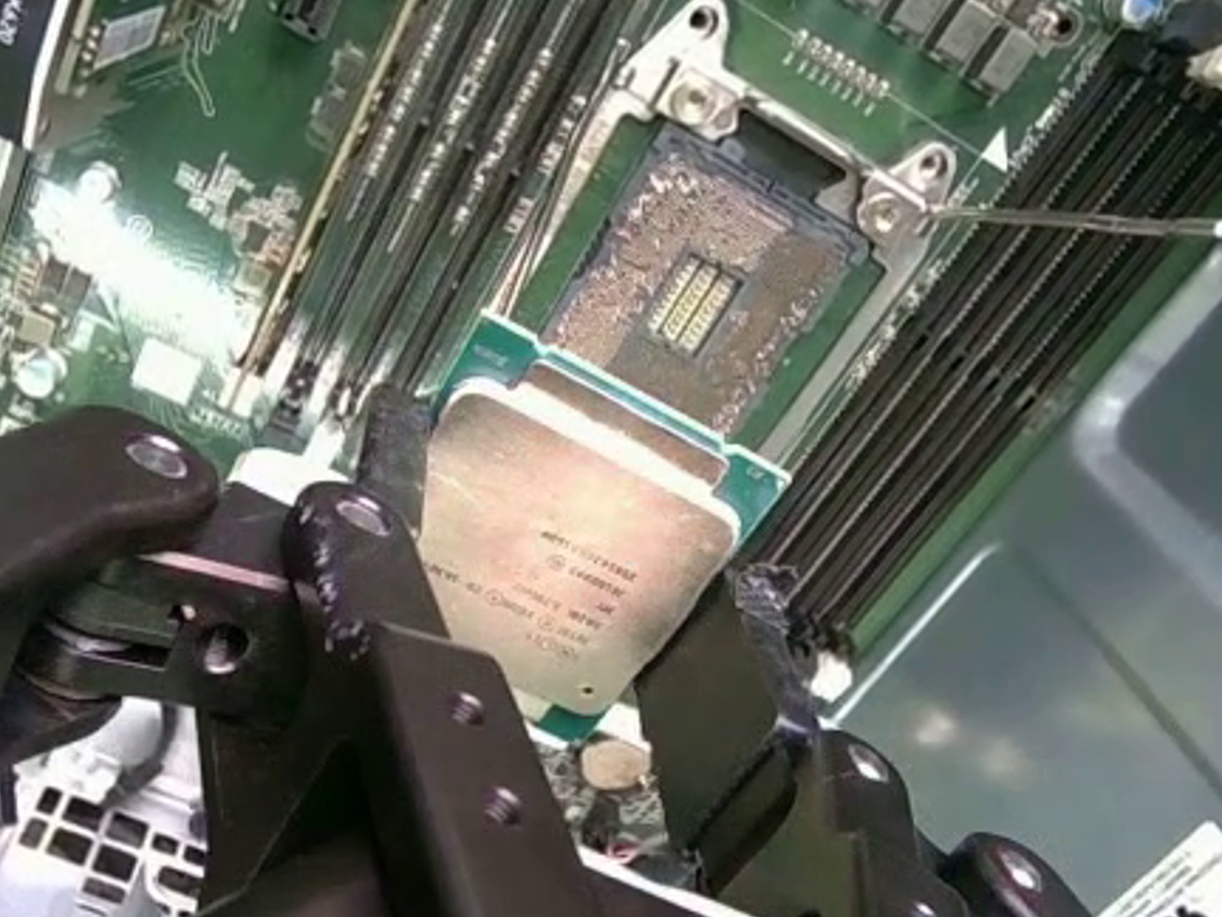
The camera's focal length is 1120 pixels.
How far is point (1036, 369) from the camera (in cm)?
24.5
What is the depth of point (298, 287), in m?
0.24
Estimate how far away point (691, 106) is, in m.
0.22
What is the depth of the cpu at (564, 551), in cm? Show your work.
True size ≈ 4.2 cm
Opposite edges: (428, 452), (673, 630)
Size in the image = √((673 - 428)² + (630 - 452)²) = 303 px
Depth = focal length × true size / size in the image = 1120 × 4.2 / 303 = 15.5 cm
